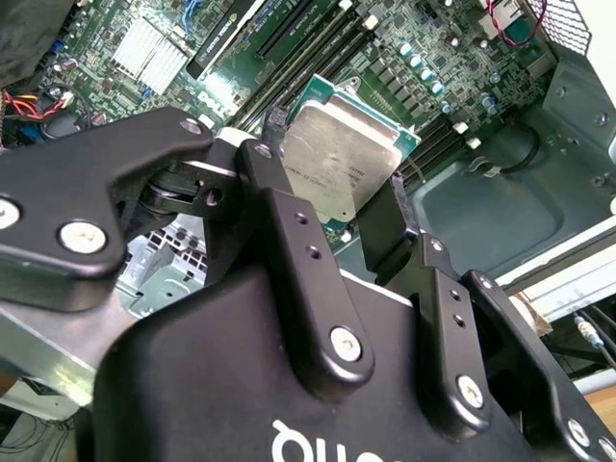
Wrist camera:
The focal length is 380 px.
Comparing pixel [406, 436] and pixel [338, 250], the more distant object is pixel [338, 250].
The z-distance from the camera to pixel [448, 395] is 7 cm.
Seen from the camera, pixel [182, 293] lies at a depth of 35 cm.
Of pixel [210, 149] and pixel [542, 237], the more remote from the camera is pixel [542, 237].
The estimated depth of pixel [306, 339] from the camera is 6 cm.
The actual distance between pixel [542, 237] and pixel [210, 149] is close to 22 cm.
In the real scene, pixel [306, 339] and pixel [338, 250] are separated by 35 cm, point to point.
